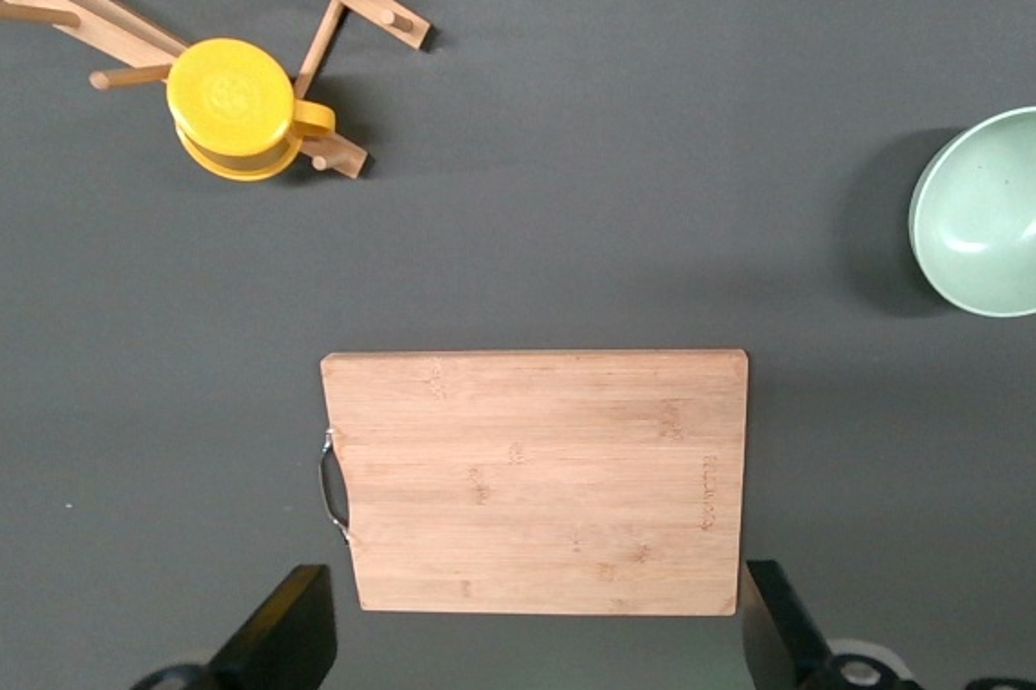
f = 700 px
From where the picture was taken, the cutting board is about 22.4 in away.
The breadth of the cutting board is about 12.8 in.
